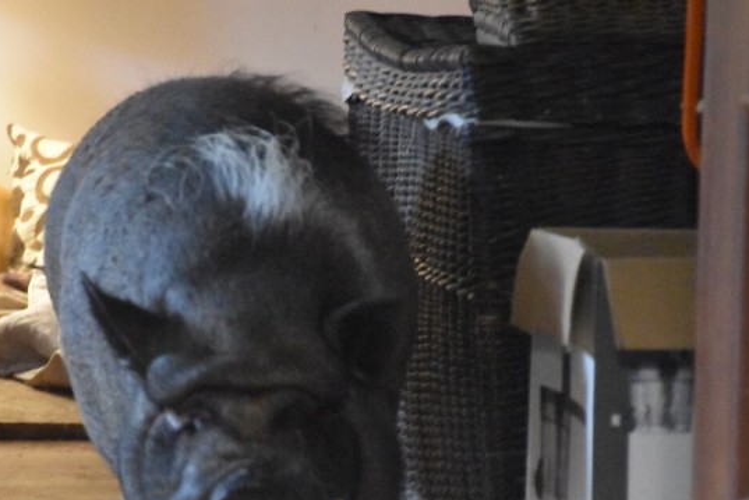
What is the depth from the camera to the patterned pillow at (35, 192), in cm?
719.7
